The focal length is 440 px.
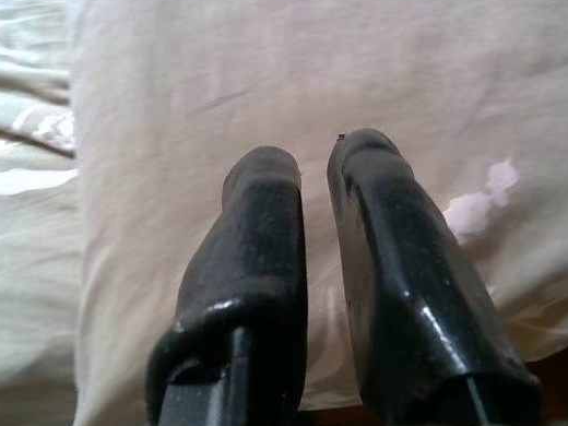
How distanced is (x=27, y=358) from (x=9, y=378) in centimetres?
1.5

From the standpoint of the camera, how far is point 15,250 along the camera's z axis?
0.257m

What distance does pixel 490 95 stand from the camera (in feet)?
0.594

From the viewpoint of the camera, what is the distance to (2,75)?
11.66 inches

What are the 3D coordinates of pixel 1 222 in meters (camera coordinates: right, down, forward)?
(-0.166, 0.006, 0.264)

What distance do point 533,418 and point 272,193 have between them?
5.4 centimetres

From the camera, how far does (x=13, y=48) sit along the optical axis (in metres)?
0.303

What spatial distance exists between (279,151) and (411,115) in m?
0.112

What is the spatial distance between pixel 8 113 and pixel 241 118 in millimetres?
179

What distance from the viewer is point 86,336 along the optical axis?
0.205 m

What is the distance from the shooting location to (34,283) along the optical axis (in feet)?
0.818

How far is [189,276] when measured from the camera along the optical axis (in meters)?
0.071

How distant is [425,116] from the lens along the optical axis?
184 mm

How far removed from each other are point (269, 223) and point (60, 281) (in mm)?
221

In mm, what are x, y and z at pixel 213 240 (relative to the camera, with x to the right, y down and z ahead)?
(-11, 4, 68)

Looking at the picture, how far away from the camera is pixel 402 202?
0.066 metres

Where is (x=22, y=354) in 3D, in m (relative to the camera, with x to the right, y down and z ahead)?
(-0.142, 0.077, 0.241)

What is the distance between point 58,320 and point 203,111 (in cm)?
14.0
